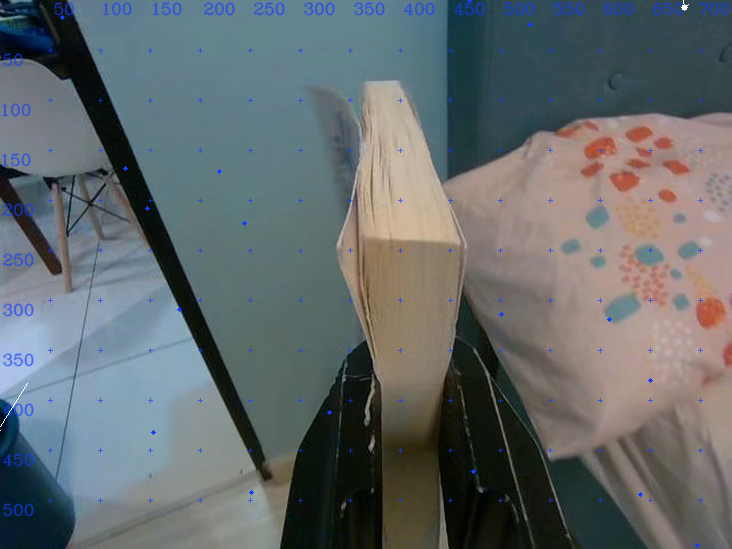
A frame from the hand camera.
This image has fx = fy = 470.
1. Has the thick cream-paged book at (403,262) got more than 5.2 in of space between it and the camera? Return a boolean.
False
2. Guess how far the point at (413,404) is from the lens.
3.3 in.
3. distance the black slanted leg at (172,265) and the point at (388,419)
25.7 in.
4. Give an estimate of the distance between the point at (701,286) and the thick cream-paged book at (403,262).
21.9 in.
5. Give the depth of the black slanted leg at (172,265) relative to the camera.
26.3 in.
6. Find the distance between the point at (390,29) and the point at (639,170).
14.3 in.
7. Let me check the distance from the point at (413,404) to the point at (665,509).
23.4 in.
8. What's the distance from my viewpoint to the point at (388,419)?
3.3 in.
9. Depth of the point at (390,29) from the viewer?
23.0 in.
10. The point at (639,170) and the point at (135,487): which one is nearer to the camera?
The point at (639,170).
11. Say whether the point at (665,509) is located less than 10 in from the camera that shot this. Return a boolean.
False
